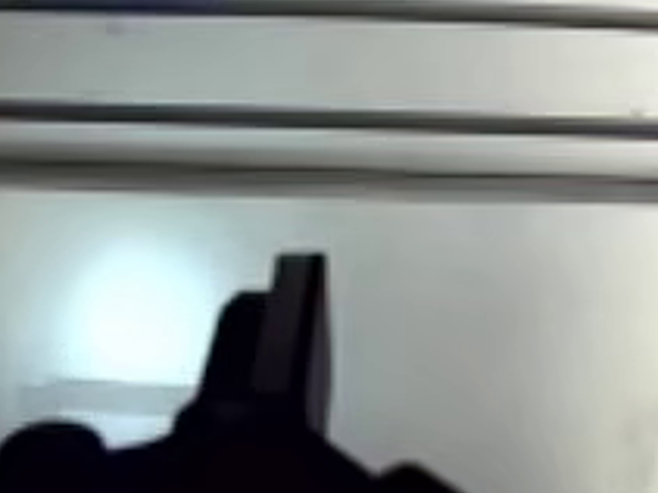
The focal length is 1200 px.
From the camera, how far is the surface at column 307, row 288, in meters? Digits only.
0.156
Find the depth of the surface at column 222, row 248. [meters] Digits only.
0.523
Give an estimate of the distance between the surface at column 459, row 422 and the surface at column 307, row 288. [meters] Digits only.
0.431
